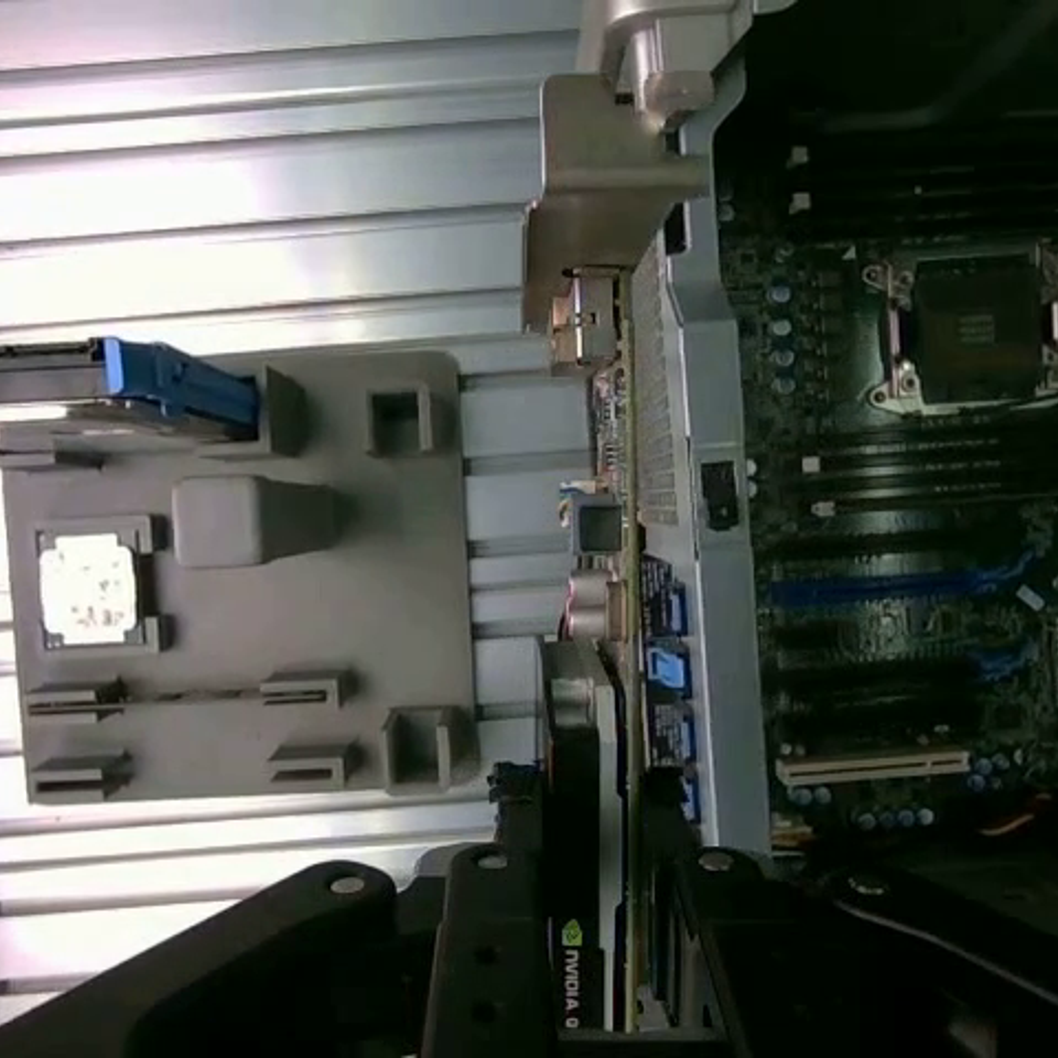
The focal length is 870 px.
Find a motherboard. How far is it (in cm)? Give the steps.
Pixel: (990, 318)
Edges: (980, 125), (1008, 813)
Size in pixels = sqrt((1008 - 980)**2 + (813 - 125)**2) = 689 px
Real size ~ 31.4 cm
Depth = focal length * real size / size in pixels = 870 * 31.4 / 689 = 39.6 cm
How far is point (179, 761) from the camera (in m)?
0.415
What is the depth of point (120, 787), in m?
0.407
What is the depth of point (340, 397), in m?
0.411
